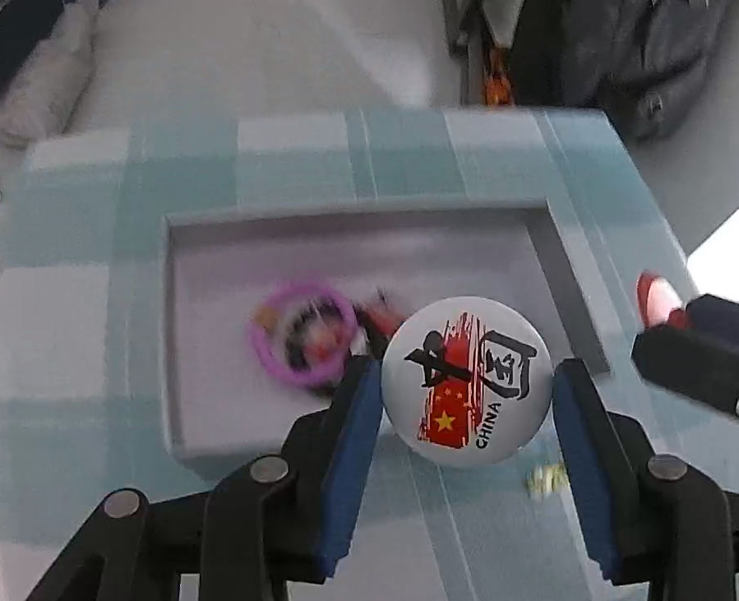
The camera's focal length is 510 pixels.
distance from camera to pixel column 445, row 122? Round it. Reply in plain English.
Roughly 33 cm.
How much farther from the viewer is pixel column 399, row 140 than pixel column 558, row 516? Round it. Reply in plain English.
Around 9 cm deeper.
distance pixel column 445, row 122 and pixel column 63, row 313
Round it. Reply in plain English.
My estimate is 27 cm.
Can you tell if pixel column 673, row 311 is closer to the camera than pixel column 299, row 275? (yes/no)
yes
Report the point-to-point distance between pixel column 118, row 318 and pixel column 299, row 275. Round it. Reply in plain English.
I get 10 cm.
